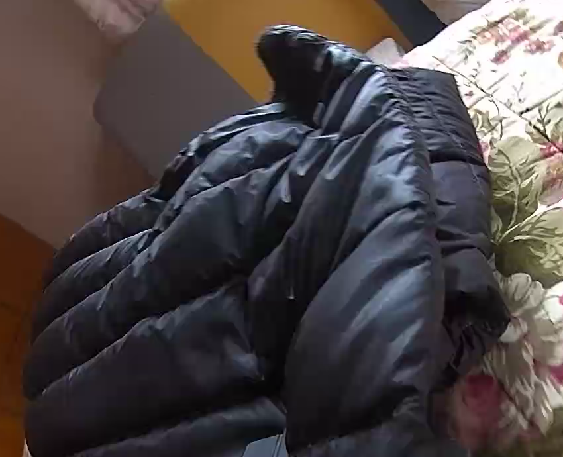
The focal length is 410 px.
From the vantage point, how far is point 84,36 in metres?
1.156

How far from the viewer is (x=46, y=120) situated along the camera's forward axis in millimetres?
1314

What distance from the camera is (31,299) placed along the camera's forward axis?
4.595 ft

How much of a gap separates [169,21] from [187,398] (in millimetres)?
1094

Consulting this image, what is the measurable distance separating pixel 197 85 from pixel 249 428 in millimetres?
1063

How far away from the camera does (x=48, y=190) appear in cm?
148.2

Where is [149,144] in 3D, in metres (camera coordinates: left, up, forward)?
(0.397, 0.260, 1.167)

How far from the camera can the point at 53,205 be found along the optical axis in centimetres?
152.5

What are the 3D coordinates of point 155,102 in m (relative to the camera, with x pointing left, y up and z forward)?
(0.362, 0.366, 1.096)

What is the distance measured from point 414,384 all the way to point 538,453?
83 mm

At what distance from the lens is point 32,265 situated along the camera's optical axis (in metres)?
1.495

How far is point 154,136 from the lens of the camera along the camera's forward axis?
1150 mm

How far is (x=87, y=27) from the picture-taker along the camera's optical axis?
114.0 cm

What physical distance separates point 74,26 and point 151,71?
426 mm

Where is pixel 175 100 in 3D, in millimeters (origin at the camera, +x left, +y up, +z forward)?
(302, 365, 1085)

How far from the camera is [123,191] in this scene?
4.974 feet
